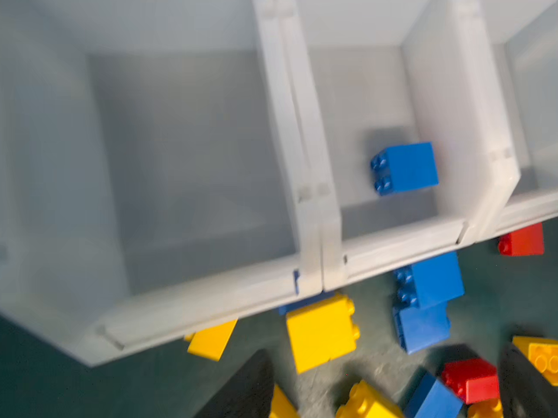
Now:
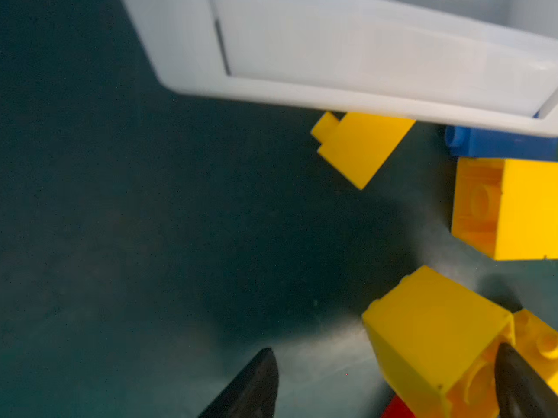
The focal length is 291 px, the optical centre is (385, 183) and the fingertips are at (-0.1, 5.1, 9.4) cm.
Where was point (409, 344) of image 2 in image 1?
out of view
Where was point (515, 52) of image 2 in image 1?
[263, 274]
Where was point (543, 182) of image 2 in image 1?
[312, 320]
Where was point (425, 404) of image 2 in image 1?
out of view
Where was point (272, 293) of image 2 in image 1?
out of view
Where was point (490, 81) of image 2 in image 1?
[259, 294]
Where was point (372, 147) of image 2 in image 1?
[218, 339]
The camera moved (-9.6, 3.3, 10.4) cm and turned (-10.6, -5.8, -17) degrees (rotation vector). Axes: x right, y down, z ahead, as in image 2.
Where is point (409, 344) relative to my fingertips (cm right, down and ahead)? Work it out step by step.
In image 1: out of view, so can't triangulate
Estimated depth ≈ 9.1 cm
Right of the camera ≈ 0.7 cm
Down from the camera ≈ 4.7 cm
Offset = (right, down, depth) - fingertips = (0.7, 4.7, 9.1) - (-0.1, 5.1, 9.4) = (0.8, -0.4, -0.3) cm
If I closed now, would that point be between the fingertips? yes
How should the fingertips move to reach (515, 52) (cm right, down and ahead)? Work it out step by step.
In image 1: (263, 274)
Lens distortion: small
With the camera's turn undone = (263, 274) rotated by (10.6, 5.8, 17) degrees = (287, 184)
Parallax in x = 287 - 515 = -228 px
Pixels from centre = 287 - 385 = -98 px
Depth = (focal length × move right - pixels from centre × move ahead) / parallax = (291 × (-9.6) - (-98) × 10.4) / (-228) = (-2793.6 - (-1019.2)) / (-228) = -1774.4 / (-228) = 7.8 cm
Right of the camera ≈ 3.5 cm
Down from the camera ≈ -3.3 cm
Offset = (right, down, depth) - fingertips = (3.5, -3.3, 7.8) - (-0.1, 5.1, 9.4) = (3.6, -8.4, -1.6) cm
If I closed now, would that point be between the fingertips? no
